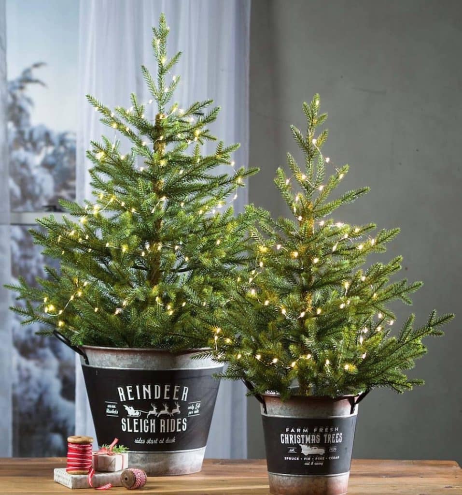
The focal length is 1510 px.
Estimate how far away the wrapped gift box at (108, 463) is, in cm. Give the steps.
Edge pixels: (92, 462), (128, 462)
Real size ≈ 7.6 cm
Size in pixels = 128 - 92 = 36 px
Distance = focal length * real size / size in pixels = 1510 * 7.6 / 36 = 318.8 cm
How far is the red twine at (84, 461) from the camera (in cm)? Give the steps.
Edge pixels: (90, 437), (90, 487)
Real size ≈ 10.6 cm
Size in pixels = 487 - 437 = 50 px
Distance = focal length * real size / size in pixels = 1510 * 10.6 / 50 = 320.1 cm
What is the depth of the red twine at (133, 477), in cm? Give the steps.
Edge pixels: (120, 478), (147, 478)
Real size ≈ 5.6 cm
Size in pixels = 147 - 120 = 27 px
Distance = focal length * real size / size in pixels = 1510 * 5.6 / 27 = 313.2 cm
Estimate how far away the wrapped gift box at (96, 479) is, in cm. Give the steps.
Edge pixels: (53, 477), (120, 481)
Real size ≈ 14.2 cm
Size in pixels = sqrt((120 - 53)^2 + (481 - 477)^2) = 67 px
Distance = focal length * real size / size in pixels = 1510 * 14.2 / 67 = 320.0 cm
